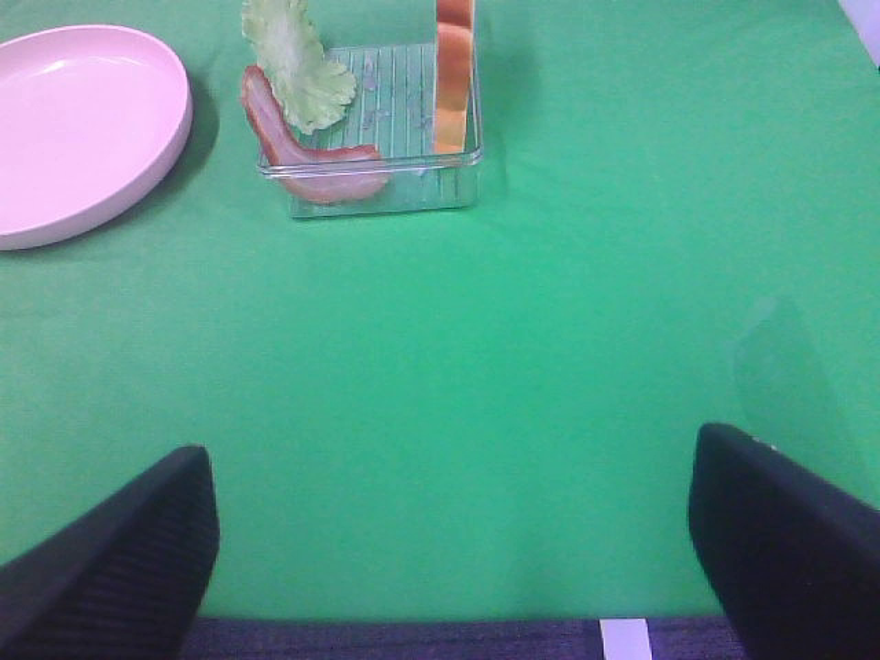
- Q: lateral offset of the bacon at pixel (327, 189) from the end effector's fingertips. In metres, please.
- Approximately 0.061 metres to the left.
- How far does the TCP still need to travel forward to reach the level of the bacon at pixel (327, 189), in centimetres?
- About 30.9 centimetres along the axis.
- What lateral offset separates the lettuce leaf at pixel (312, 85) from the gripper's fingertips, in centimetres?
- 8.1 centimetres to the left, more or less.
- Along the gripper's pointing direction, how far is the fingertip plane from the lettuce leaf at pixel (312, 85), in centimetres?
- Something like 40.8 centimetres.
